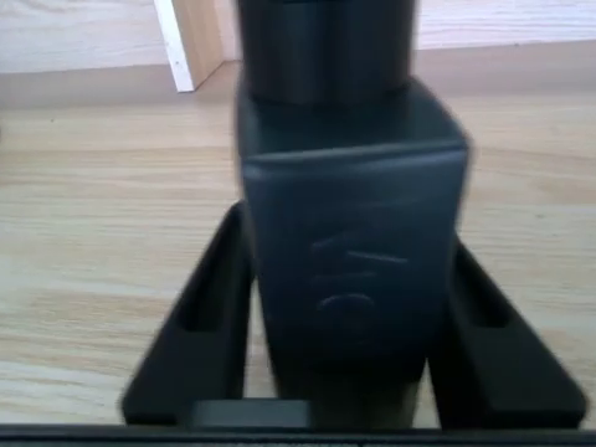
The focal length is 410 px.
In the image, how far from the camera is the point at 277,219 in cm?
6.4

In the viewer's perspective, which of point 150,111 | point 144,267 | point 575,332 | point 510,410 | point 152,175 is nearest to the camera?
point 510,410

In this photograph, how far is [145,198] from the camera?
253 mm

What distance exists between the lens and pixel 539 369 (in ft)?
0.228

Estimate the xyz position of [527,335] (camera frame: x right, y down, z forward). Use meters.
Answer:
(0.043, 0.021, 0.076)

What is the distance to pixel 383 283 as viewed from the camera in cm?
7.2

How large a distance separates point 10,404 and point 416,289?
0.517 feet

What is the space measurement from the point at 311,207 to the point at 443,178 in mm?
20

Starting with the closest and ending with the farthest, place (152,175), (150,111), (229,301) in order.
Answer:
(229,301) < (152,175) < (150,111)

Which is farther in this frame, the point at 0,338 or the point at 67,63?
the point at 67,63

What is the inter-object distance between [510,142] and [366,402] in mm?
228

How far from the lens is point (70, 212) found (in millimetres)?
248

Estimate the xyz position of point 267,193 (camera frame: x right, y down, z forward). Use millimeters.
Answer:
(-5, -4, 61)

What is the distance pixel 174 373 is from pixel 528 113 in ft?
1.006

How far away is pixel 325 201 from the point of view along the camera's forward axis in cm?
6.2

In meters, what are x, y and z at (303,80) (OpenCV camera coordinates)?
(0.001, -0.023, 0.066)

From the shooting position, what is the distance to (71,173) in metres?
0.291

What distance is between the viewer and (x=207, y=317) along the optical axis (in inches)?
3.34

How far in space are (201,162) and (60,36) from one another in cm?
35.3

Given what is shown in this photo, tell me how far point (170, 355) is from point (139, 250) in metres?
0.153

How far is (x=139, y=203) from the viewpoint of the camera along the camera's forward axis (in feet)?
0.820

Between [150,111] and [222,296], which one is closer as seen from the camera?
[222,296]

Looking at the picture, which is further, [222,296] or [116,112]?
[116,112]
